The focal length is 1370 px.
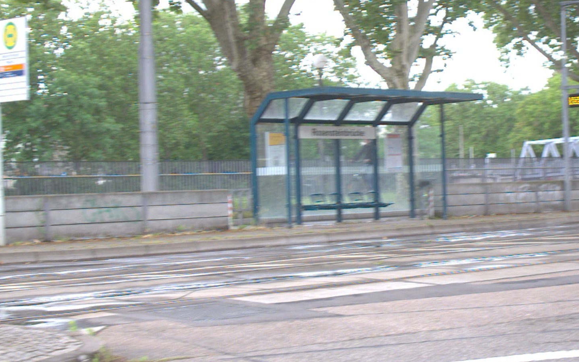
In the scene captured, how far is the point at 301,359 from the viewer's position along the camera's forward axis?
9.29 meters

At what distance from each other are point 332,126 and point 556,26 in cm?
2670

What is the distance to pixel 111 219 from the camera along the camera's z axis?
77.1 ft

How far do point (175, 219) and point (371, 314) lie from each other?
1328 centimetres

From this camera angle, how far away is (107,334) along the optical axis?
9.98 meters

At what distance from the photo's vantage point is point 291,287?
1379 centimetres

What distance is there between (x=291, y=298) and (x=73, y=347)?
3.90m

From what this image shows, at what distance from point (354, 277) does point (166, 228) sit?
33.4 ft

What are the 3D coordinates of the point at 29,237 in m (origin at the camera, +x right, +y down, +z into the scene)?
(-4.20, 0.90, 22.10)

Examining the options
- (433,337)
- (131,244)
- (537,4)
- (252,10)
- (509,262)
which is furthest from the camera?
(537,4)

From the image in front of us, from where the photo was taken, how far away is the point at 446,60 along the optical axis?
127 feet

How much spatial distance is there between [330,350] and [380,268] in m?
6.17

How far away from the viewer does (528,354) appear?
960 cm

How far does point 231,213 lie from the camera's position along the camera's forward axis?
25.5 metres

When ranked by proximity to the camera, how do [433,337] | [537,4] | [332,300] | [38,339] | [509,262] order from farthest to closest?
[537,4] → [509,262] → [332,300] → [433,337] → [38,339]

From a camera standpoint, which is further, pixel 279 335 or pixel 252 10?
pixel 252 10

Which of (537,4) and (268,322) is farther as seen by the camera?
(537,4)

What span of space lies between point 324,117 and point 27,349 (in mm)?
18844

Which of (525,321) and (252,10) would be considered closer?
(525,321)

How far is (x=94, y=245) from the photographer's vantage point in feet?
64.2

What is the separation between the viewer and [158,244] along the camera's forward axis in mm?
20443

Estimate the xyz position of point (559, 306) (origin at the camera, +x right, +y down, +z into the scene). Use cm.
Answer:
(239, 111, 1215)

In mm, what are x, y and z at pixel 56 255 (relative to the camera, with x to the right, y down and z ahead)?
(-3244, 1026, 19096)
